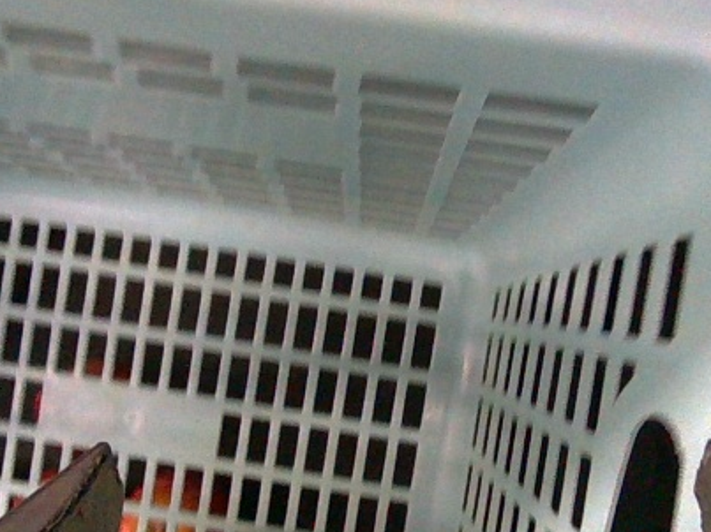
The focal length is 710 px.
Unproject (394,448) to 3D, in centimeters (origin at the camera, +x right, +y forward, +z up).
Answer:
(1.8, 33.3, -8.8)

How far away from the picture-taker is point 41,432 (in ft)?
1.10

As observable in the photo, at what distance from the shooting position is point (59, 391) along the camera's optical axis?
0.34 metres

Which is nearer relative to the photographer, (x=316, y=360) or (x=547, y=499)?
(x=547, y=499)

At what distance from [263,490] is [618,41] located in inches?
10.34

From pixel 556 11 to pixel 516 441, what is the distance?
0.566 feet

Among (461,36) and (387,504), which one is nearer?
(461,36)

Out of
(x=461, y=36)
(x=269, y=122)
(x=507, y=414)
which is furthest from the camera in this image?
(x=507, y=414)

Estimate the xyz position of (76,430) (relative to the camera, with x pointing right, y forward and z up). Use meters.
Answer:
(-0.136, 0.334, -0.081)

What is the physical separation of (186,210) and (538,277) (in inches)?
6.65

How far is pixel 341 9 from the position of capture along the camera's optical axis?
142 millimetres

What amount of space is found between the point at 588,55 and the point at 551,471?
0.14m

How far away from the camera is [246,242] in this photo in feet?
1.11

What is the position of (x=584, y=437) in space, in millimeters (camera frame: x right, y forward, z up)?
(69, 210, -52)

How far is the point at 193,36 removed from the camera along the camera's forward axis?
0.530 feet

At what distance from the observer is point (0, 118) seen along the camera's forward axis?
24.6 cm

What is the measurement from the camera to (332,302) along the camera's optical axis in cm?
33.6

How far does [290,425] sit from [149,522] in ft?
0.27

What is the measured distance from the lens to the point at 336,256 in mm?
336

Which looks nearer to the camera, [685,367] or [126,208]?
[685,367]

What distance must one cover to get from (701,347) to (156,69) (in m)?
0.15

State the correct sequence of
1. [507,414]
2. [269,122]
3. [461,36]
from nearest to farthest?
[461,36] → [269,122] → [507,414]

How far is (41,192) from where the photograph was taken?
33.9 cm
